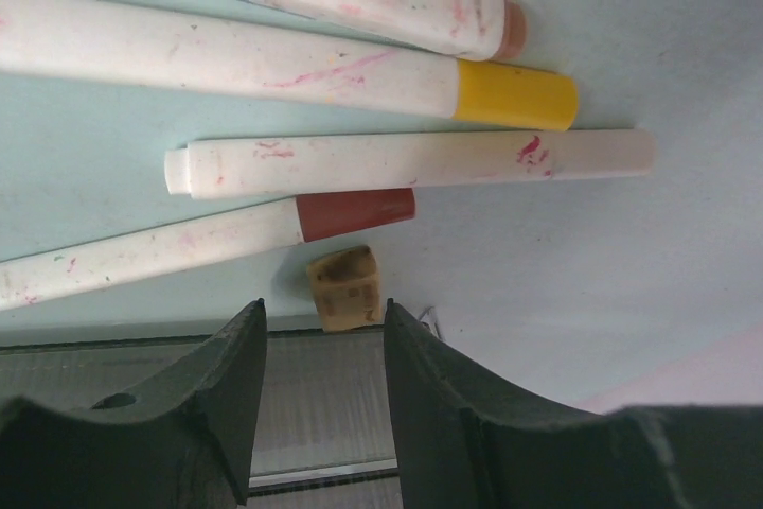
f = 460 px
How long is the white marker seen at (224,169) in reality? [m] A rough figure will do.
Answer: 0.12 metres.
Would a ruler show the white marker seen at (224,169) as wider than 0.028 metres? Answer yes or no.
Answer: No.
